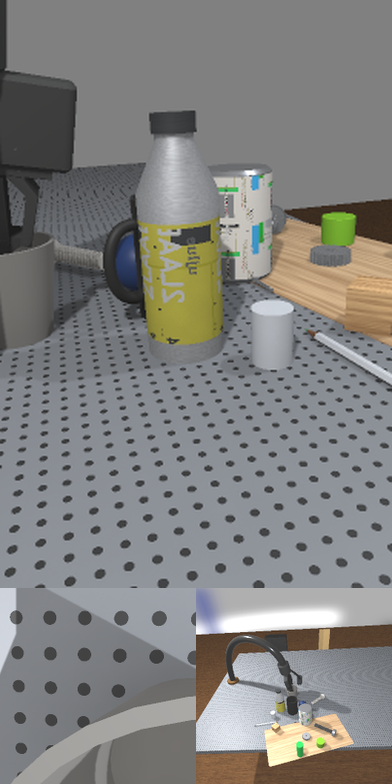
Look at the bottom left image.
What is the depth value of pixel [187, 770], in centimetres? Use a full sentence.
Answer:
Pixel [187, 770] lies at roughly 12.7cm from the camera.
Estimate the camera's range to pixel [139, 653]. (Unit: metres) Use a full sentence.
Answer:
In camera coordinates, pixel [139, 653] has a depth of 0.126m.
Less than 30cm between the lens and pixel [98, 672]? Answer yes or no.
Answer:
yes
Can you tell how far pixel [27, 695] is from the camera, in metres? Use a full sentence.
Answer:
The camera is separated from pixel [27, 695] by 0.135m.
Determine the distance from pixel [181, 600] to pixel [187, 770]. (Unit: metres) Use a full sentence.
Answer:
The distance separating pixel [181, 600] and pixel [187, 770] is roughly 0.053m.
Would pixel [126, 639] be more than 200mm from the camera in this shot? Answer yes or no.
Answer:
no
